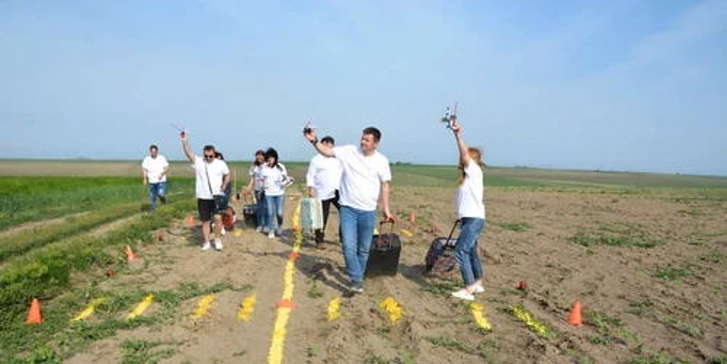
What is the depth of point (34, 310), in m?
5.418
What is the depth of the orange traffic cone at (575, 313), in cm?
569.5
